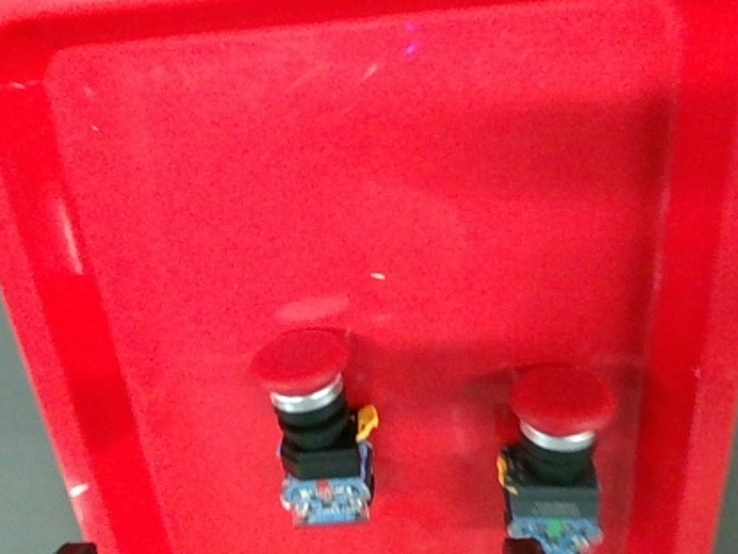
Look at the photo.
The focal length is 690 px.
Less than 14 centimeters between the lens and point (703, 517)? (Y/N)
N
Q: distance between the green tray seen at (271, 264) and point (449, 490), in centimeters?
This photo doesn't show any green tray.
Find the tray. Give the pixel, then the depth in centimeters.
(361, 125), 24.7 centimeters
How far back from the lens is point (389, 459), in centimeters?
30.2 centimeters
